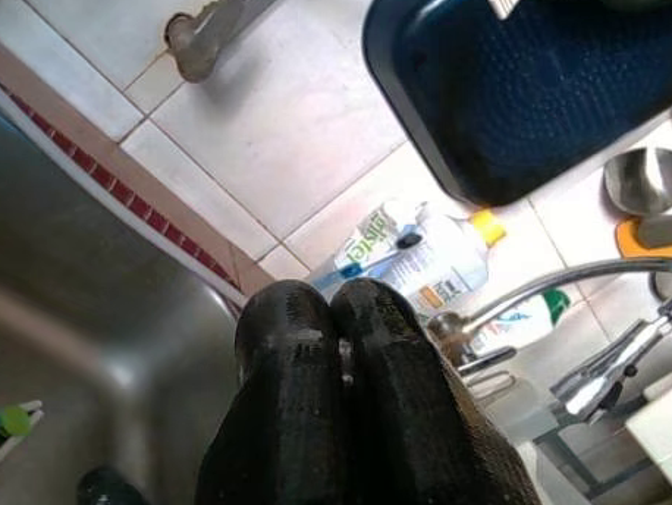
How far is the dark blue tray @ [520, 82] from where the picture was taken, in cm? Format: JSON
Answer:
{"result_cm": 53.7}
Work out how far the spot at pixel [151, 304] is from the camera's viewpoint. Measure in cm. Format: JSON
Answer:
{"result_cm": 49.4}
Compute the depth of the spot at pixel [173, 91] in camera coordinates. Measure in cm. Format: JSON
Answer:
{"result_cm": 49.4}
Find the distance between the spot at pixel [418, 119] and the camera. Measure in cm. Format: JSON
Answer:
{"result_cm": 55.6}
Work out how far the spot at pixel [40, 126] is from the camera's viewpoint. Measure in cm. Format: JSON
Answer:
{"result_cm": 39.8}
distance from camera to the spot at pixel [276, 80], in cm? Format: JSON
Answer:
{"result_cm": 51.7}
